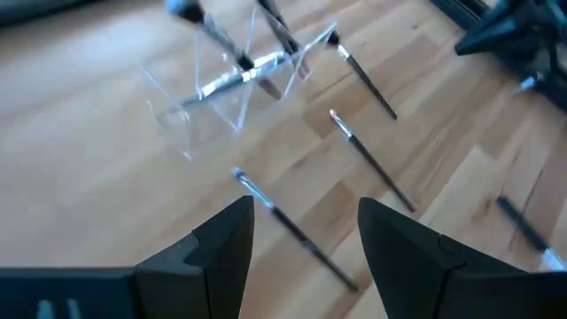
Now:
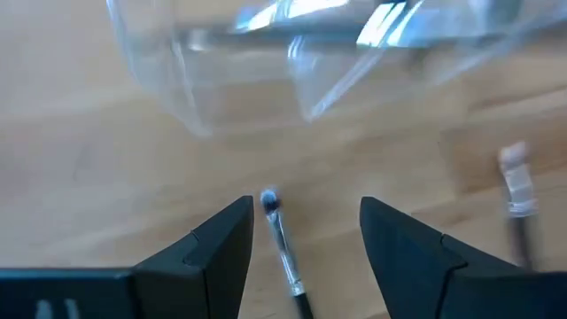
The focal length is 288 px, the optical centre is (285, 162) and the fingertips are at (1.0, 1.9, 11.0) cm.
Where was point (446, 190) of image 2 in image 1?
[315, 138]
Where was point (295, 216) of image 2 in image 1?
[253, 176]
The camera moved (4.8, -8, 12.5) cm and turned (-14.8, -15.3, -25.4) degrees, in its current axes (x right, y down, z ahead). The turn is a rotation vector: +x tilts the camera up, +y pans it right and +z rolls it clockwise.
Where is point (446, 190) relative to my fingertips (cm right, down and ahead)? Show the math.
In image 1: (315, 138)
Lens distortion: small
With the camera's turn undone = (315, 138) rotated by (14.8, 15.3, 25.4) degrees = (425, 93)
Shift in y = 93 - 190 = -97 px
Pixels from centre = 93 - 162 = -69 px
Depth = (focal length · move down - pixels from centre · move ahead) / shift = (288 · (-8) - (-69) · 12.5) / (-97) = (-2304 - (-862.5)) / (-97) = -1441.5 / (-97) = 14.9 cm
Right of the camera = (x - centre x) · depth / focal length = (446 - 285) · 14.9 / 288 = 8.3 cm
Down from the camera = (y - centre y) · depth / focal length = (190 - 162) · 14.9 / 288 = 1.4 cm
Offset = (right, down, depth) - fingertips = (8.3, 1.4, 14.9) - (1.0, 1.9, 11.0) = (7.3, -0.5, 3.9) cm
Between the fingers? no
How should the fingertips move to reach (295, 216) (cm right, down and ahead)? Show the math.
In image 1: (253, 176)
Lens distortion: small
With the camera's turn undone = (253, 176) rotated by (14.8, 15.3, 25.4) degrees = (342, 104)
Shift in y = 104 - 216 = -112 px
Pixels from centre = 104 - 162 = -58 px
Depth = (focal length · move down - pixels from centre · move ahead) / shift = (288 · (-8) - (-58) · 12.5) / (-112) = (-2304 - (-725)) / (-112) = -1579 / (-112) = 14.1 cm
Right of the camera = (x - centre x) · depth / focal length = (295 - 285) · 14.1 / 288 = 0.5 cm
Down from the camera = (y - centre y) · depth / focal length = (216 - 162) · 14.1 / 288 = 2.6 cm
Offset = (right, down, depth) - fingertips = (0.5, 2.6, 14.1) - (1.0, 1.9, 11.0) = (-0.5, 0.7, 3.1) cm
Between the fingers? no
